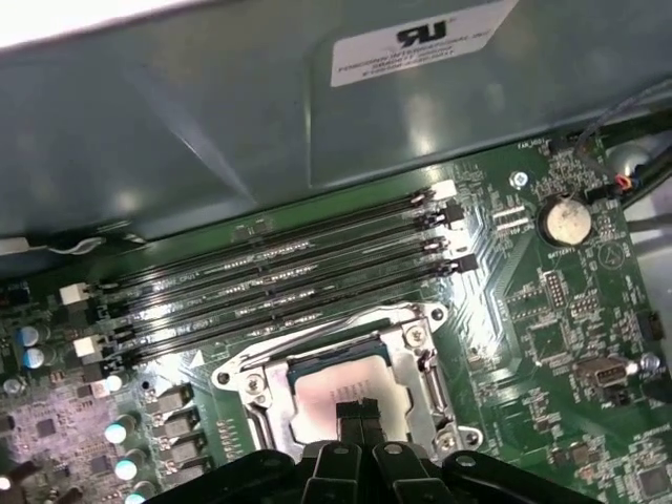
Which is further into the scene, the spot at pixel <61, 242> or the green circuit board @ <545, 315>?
the green circuit board @ <545, 315>
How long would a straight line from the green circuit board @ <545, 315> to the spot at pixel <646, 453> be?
about 7.7 cm
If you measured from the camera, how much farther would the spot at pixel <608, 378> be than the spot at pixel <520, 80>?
about 6.7 cm
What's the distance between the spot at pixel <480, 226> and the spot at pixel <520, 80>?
about 8.6 cm
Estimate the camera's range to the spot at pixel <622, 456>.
about 18.3 cm
